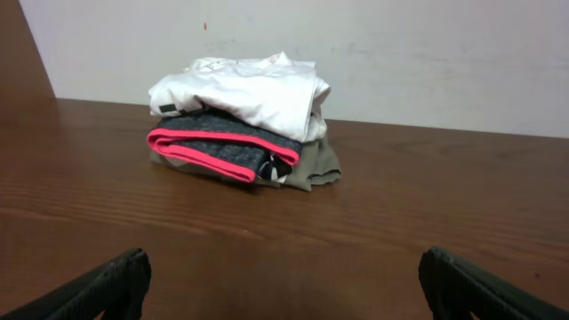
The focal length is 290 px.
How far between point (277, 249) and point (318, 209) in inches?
3.31

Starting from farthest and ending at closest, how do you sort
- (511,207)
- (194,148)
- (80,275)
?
(511,207) > (194,148) > (80,275)

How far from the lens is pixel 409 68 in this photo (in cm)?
54.8

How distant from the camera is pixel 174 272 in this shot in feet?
0.904

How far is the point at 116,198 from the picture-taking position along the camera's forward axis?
360 mm

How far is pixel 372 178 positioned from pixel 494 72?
34.5 centimetres

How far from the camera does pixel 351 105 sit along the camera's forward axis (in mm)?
593

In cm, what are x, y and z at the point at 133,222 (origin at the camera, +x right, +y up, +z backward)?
(-17.5, -7.1, -32.8)

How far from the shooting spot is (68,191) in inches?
14.43

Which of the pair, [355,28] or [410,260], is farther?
[355,28]

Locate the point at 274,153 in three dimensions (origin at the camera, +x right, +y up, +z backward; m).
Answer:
(-0.015, 0.008, -0.343)

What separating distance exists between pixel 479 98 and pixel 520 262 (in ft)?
1.213

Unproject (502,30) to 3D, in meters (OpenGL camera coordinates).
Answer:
(0.382, 0.229, -0.505)

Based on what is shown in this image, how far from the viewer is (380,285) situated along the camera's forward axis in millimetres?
276

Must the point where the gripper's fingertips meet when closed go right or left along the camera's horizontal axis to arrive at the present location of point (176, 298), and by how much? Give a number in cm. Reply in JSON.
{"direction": "left", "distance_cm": 9.7}

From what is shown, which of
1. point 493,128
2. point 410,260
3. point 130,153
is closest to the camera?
point 410,260

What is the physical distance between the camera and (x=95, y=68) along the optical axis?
1.938ft

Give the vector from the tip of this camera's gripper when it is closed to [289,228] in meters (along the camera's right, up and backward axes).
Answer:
(0.004, -0.045, -0.240)

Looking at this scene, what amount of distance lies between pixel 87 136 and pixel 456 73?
2.228ft

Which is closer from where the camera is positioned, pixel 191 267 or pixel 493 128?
pixel 191 267

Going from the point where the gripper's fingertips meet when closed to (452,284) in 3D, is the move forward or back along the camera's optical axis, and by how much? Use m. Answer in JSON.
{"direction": "back", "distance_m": 0.017}

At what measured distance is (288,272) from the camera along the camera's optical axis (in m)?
0.283

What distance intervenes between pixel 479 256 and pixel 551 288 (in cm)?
6.3

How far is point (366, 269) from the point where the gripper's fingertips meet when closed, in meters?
0.226

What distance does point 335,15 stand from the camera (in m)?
0.512

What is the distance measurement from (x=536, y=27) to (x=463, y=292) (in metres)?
0.635

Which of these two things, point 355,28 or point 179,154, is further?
point 355,28
